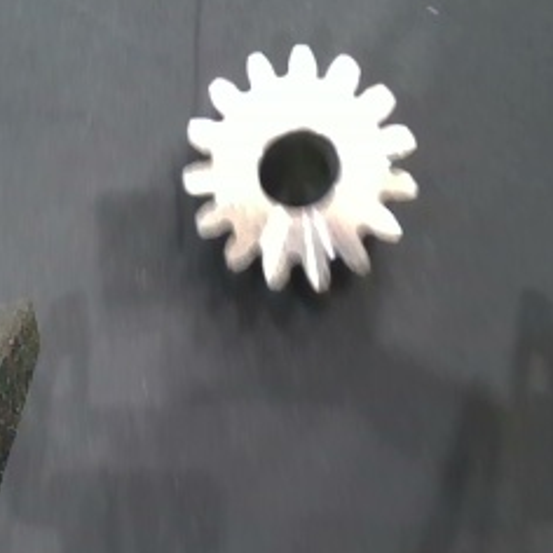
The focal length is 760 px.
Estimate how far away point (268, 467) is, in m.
0.174
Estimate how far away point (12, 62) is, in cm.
15.7
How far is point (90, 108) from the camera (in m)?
0.159
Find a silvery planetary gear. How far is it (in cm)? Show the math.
Location: (303, 118)
Edge pixels: (295, 264), (307, 46)
Span in the image = √((307 - 295)² + (264 - 46)²) = 218 px
Actual span ≈ 3.9 cm
Distance = focal length × actual span / span in the image = 760 × 3.9 / 218 = 13.6 cm
